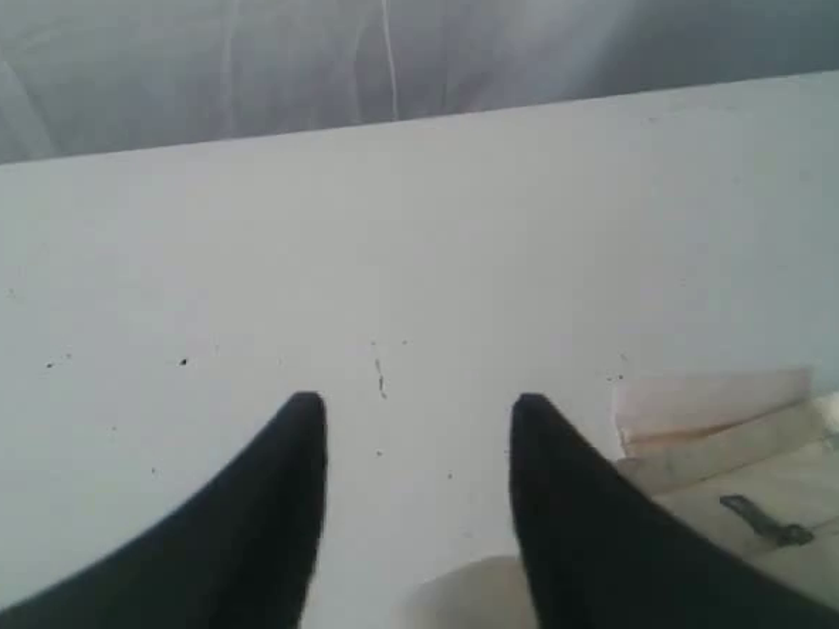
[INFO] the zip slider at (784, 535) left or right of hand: right
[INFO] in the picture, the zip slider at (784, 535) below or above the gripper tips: below
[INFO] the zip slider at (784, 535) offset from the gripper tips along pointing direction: 12.5 centimetres
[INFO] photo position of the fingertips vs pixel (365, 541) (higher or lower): higher
